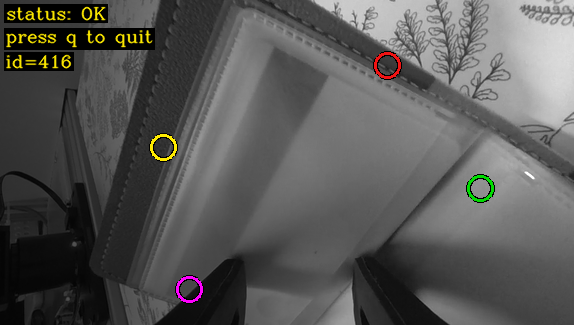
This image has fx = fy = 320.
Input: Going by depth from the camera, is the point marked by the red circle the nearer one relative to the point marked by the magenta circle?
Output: Yes
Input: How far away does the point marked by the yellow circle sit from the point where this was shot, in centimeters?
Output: Roughly 8 centimetres
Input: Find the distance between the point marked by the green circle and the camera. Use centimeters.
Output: Roughly 7 centimetres
